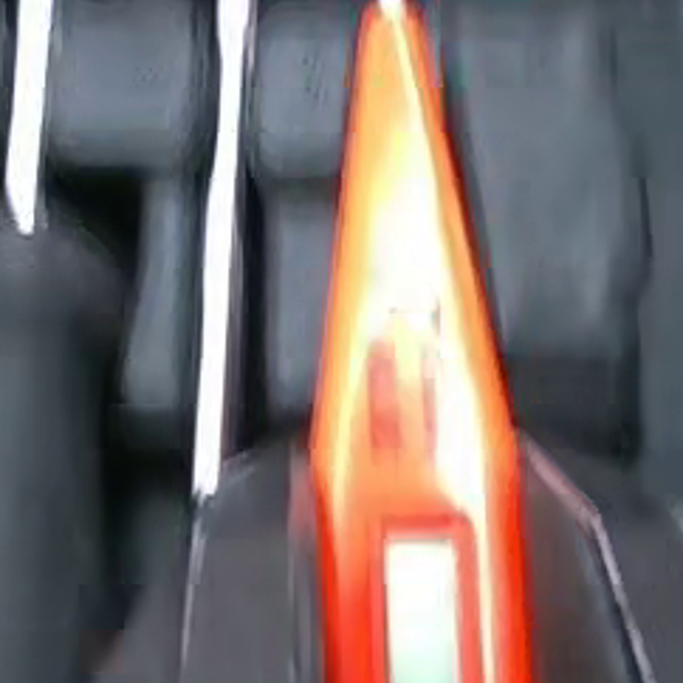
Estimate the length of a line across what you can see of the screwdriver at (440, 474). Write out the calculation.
True size ~ 1.6 cm
Edges: (313, 478), (516, 472)
Apparent size = sqrt((516 - 313)**2 + (478 - 472)**2) = 203 px
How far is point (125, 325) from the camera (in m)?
0.118
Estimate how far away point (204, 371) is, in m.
0.116
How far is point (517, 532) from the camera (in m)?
0.087
